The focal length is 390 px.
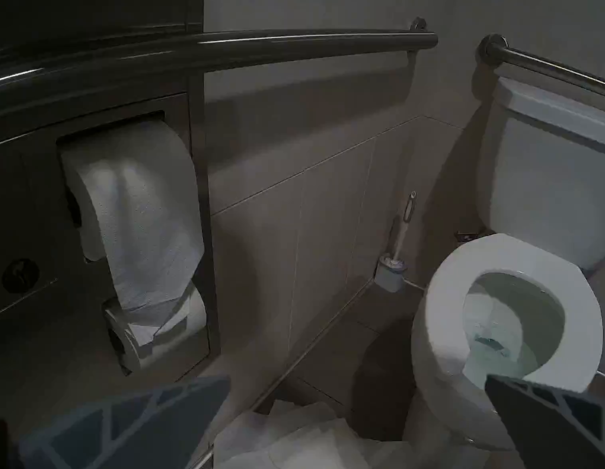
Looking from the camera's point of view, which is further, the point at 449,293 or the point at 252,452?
the point at 252,452

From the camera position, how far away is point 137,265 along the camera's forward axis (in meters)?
0.420

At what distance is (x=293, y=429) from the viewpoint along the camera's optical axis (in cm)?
88.8

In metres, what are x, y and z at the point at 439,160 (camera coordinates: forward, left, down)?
(1.167, -0.418, -0.235)

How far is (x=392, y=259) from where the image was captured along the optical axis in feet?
4.500

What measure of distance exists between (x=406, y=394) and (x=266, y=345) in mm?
435

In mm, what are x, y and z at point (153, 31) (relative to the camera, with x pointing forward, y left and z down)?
(395, 152, -206)

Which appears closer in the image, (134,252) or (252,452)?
(134,252)

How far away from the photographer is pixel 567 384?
541mm

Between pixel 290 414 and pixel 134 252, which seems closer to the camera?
pixel 134 252

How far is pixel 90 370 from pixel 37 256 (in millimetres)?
185

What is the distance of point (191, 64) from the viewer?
37.2cm

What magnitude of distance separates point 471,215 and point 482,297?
37.5 centimetres

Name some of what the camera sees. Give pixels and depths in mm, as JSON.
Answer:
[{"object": "toilet", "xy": [444, 298], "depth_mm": 703}]

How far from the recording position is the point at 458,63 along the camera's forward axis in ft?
3.370

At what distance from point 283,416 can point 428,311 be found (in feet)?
1.650

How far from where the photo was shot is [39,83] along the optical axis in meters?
0.270

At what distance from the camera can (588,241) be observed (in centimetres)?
81.0
